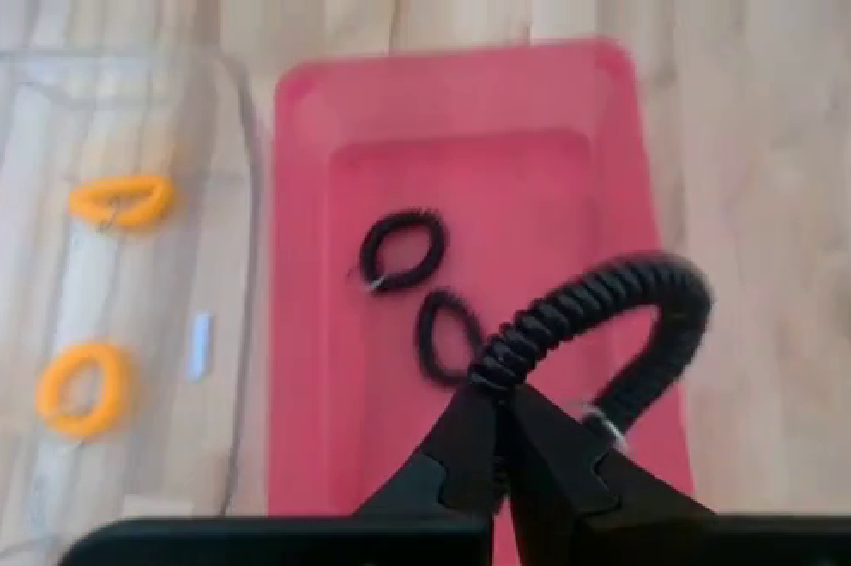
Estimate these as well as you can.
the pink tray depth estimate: 34.9 cm
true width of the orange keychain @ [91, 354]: 5.2 cm
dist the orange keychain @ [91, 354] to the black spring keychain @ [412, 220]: 20.5 cm
